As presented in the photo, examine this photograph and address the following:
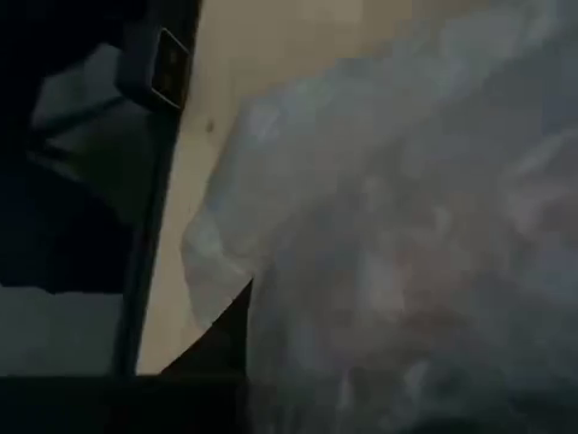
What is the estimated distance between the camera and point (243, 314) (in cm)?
7.4

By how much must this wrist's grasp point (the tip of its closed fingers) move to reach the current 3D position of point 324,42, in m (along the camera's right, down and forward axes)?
(0.023, -0.145, 0.176)

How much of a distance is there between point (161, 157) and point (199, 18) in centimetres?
11.4

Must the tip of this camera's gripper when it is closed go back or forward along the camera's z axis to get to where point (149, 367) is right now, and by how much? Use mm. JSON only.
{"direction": "forward", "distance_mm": 153}

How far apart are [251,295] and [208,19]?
0.28 metres

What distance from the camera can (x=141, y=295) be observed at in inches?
10.68

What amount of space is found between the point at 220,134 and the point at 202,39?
80 mm

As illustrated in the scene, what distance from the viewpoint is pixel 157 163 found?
0.935ft

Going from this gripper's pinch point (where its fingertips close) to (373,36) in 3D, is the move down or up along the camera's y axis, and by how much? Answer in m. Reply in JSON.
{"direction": "up", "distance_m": 0.147}

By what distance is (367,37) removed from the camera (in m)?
0.28

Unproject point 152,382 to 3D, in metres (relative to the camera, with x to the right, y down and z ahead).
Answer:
(-0.012, 0.014, 0.033)

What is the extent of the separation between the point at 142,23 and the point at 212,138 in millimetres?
92

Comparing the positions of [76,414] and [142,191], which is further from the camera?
[142,191]

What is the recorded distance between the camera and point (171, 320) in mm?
267

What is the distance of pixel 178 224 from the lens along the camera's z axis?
0.28 meters

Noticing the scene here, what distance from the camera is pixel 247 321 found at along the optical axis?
72 millimetres

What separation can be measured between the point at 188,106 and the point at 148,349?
0.18 metres

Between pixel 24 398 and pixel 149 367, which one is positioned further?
pixel 149 367

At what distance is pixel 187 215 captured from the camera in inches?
10.89

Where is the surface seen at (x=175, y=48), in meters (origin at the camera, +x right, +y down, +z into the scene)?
(-0.084, -0.123, 0.280)

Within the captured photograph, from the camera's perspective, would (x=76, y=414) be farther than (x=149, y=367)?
No

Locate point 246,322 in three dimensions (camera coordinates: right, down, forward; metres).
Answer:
(-0.008, 0.019, 0.071)

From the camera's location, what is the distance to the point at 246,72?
0.947ft

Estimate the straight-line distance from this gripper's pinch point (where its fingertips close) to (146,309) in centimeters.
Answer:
19.6

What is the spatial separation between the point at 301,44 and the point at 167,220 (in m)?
0.16
